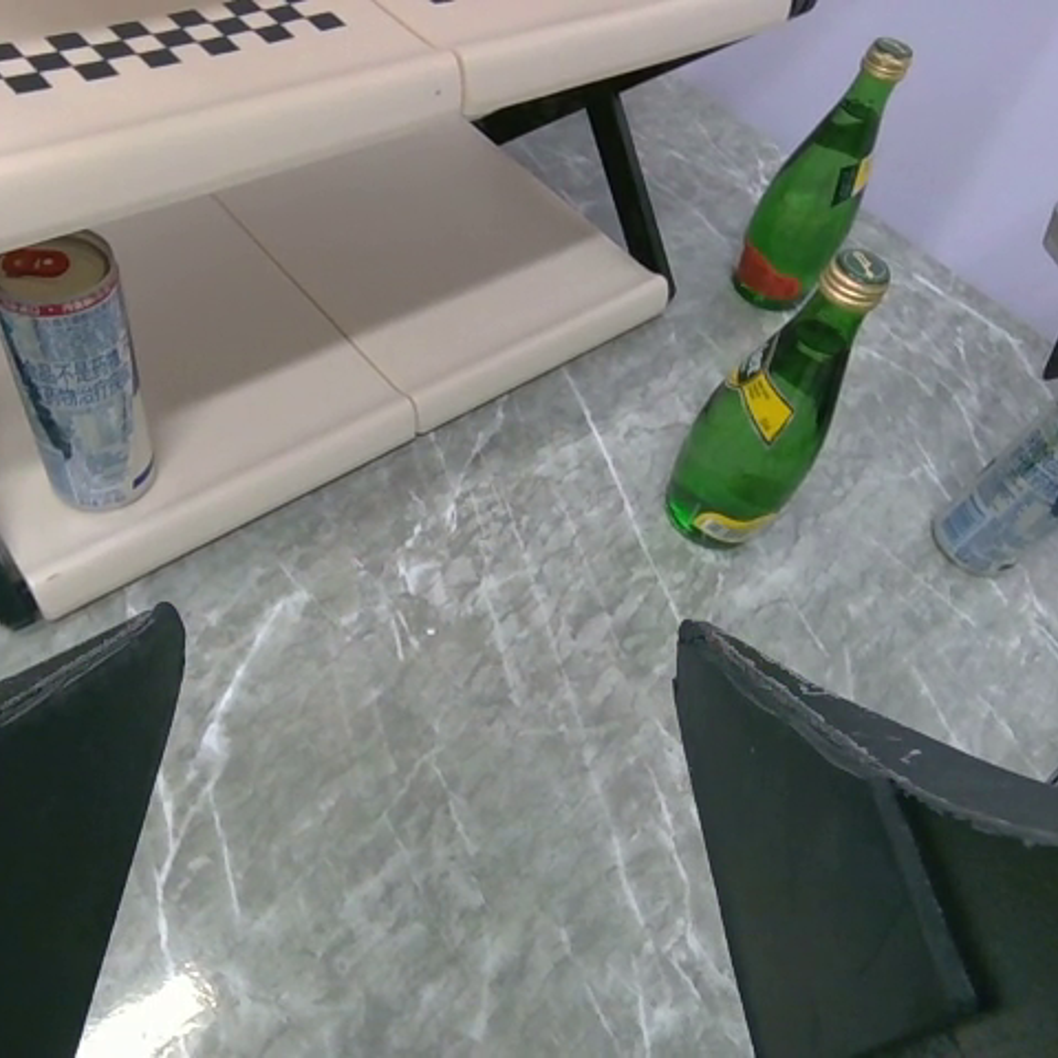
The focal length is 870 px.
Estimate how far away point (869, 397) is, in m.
0.620
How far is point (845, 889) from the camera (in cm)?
8.3
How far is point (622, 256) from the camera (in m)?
0.627
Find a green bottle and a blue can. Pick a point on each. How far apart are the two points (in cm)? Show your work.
Green bottle: pixel (803, 219), depth ≈ 59.7 cm
Blue can: pixel (54, 292), depth ≈ 33.8 cm
Difference across the image ≈ 41.9 cm
Depth difference = 59.7 - 33.8 = 25.9 cm
Total distance = √(difference across the image² + depth difference²) = √(41.9² + 25.9²) = 49.3 cm
